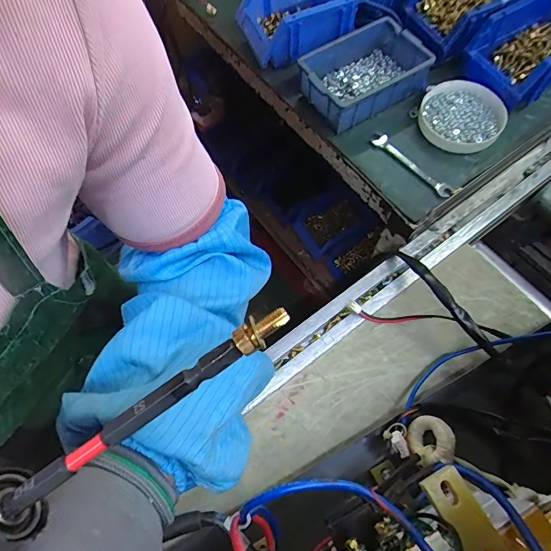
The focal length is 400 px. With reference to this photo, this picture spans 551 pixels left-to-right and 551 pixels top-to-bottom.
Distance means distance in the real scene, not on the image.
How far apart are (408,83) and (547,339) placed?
36.9 centimetres

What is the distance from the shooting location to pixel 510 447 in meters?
0.372

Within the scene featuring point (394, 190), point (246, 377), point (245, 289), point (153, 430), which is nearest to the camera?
point (153, 430)

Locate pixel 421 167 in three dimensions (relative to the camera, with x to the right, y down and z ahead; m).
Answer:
(0.187, -0.138, 0.515)

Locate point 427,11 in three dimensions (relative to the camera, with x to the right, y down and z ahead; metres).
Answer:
(0.203, -0.354, 0.540)

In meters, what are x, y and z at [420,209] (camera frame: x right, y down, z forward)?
(0.175, -0.080, 0.484)

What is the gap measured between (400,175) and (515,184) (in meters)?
0.159

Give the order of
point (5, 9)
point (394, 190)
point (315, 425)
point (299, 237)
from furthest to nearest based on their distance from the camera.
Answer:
point (299, 237) > point (394, 190) > point (315, 425) > point (5, 9)

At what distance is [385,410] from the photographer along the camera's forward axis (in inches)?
16.23

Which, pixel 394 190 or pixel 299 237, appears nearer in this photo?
pixel 394 190

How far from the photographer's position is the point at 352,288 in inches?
18.47

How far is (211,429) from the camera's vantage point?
0.747 ft

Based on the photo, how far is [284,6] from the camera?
0.595 meters

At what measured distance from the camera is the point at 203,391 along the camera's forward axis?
0.753 ft

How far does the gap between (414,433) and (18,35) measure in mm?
390

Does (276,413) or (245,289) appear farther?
(276,413)

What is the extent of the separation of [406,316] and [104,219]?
1.062 feet

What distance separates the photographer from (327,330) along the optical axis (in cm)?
46.0

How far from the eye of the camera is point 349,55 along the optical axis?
21.68 inches

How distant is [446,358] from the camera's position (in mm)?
430

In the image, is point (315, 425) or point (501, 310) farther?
point (501, 310)

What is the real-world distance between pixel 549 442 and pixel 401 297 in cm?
19.1

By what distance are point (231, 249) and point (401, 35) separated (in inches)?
16.58
